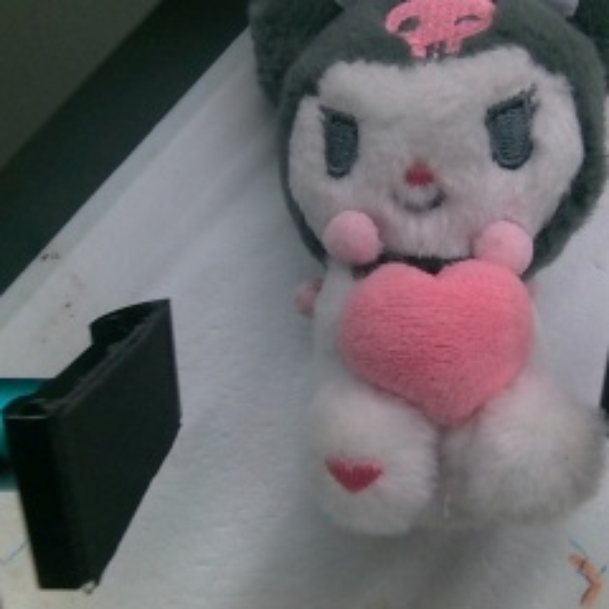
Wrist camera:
### After turning this image 90 degrees to the left, is the pink heart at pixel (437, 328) in the top or bottom half?
top

### For a loop over y counting down from height-1 in top-left-origin pixel coordinates, which is reached first, the plush toy or the pink heart?
the pink heart

